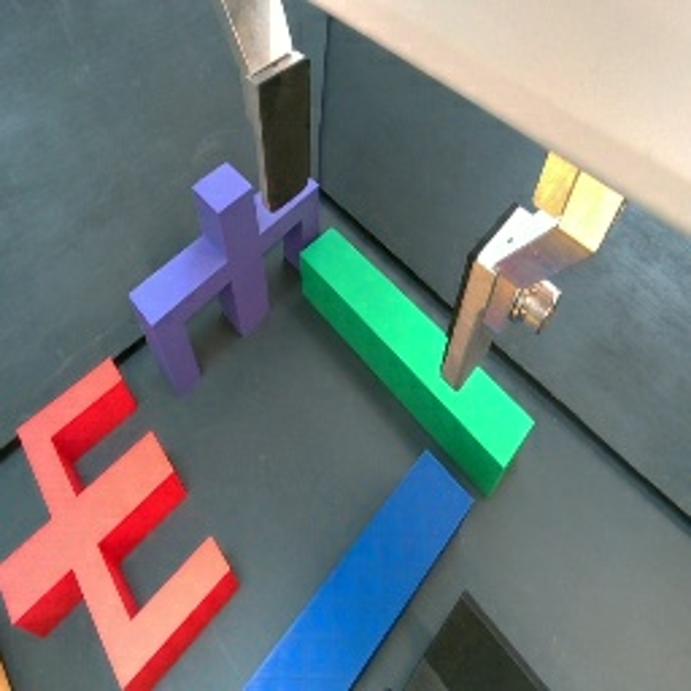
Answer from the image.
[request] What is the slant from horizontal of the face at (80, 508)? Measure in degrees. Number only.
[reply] 0
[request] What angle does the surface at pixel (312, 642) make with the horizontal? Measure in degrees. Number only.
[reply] 2
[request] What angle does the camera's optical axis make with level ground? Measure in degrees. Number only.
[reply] 53
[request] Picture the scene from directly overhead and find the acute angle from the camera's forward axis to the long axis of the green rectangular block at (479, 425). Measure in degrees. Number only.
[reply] 46
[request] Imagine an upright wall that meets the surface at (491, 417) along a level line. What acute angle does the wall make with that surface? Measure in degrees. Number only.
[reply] 89
